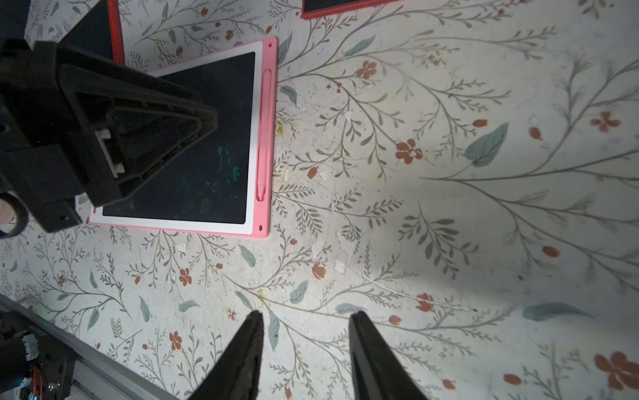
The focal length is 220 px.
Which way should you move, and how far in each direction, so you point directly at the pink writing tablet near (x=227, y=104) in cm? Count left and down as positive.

+8.9, -6.3

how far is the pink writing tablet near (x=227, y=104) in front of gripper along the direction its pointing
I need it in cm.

19.1

